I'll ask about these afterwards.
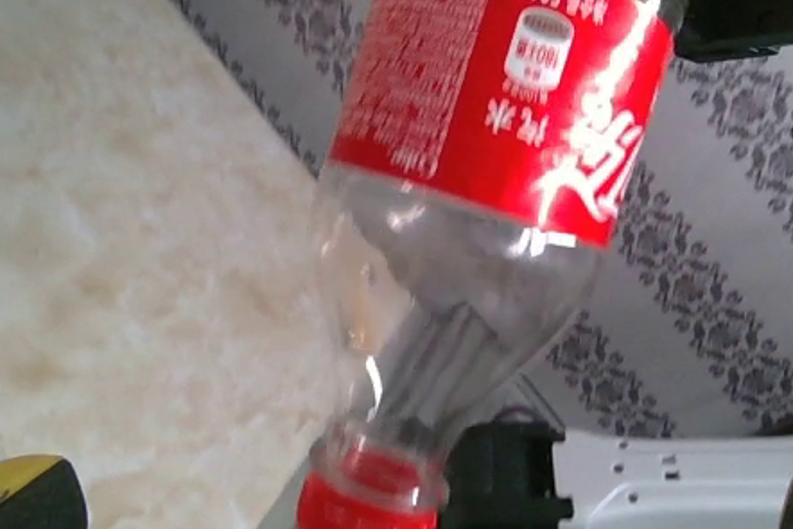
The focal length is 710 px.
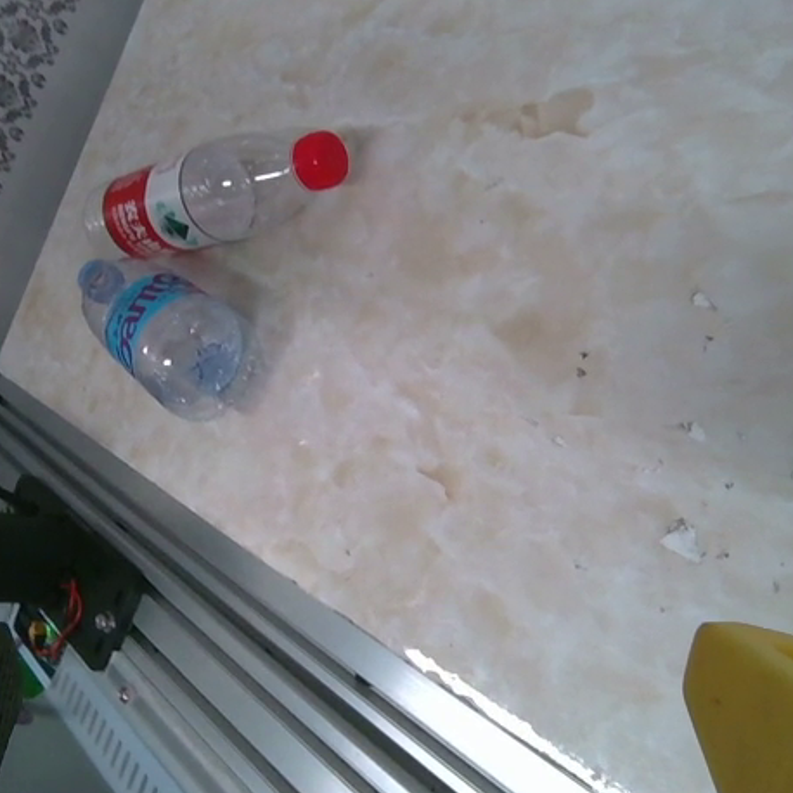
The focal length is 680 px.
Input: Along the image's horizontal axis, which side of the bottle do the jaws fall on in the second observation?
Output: Right
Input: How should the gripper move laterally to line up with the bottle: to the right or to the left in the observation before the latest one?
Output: Right
